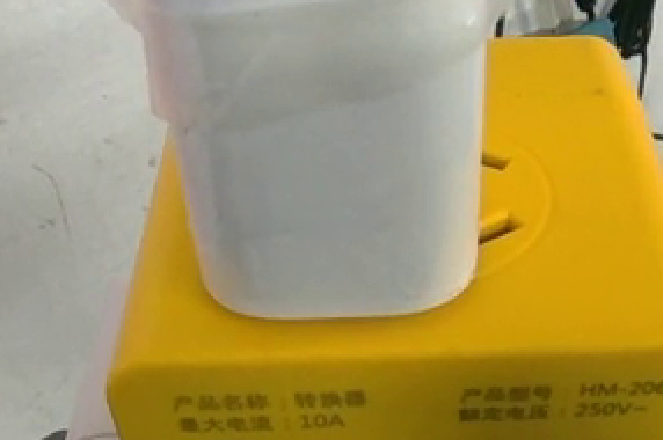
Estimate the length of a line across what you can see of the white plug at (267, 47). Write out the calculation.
Actual size ≈ 2.6 cm
Edges: (144, 47), (485, 47)
Size in pixels = 485 − 144 = 341 px
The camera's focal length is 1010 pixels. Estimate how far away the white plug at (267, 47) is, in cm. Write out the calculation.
Depth = focal length × actual size ÷ size in pixels = 1010 × 2.6 ÷ 341 = 7.7 cm
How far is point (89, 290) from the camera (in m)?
0.266
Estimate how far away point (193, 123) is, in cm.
8.0
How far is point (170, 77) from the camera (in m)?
0.078
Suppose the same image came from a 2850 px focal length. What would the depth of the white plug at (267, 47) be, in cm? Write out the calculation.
Depth = focal length × actual size ÷ size in pixels = 2850 × 2.6 ÷ 341 = 21.7 cm
